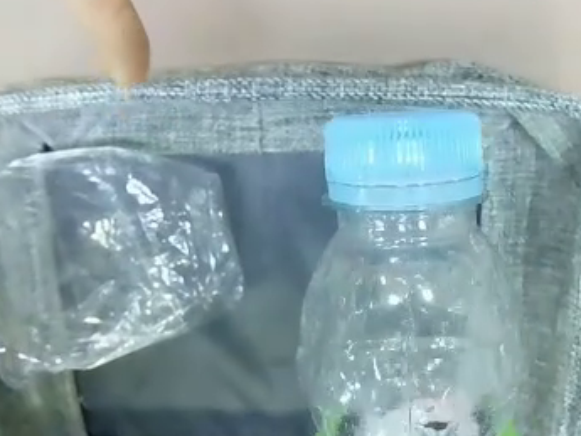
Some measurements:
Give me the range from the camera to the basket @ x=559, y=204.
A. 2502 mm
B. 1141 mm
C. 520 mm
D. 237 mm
D.
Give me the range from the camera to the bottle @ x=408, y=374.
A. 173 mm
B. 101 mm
B.
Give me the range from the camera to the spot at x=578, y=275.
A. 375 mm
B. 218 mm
B.
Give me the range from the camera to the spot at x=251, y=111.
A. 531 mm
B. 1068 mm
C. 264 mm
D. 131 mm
C.
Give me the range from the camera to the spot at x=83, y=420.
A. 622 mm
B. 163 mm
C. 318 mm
C.
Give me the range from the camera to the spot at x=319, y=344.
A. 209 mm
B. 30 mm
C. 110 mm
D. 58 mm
C.
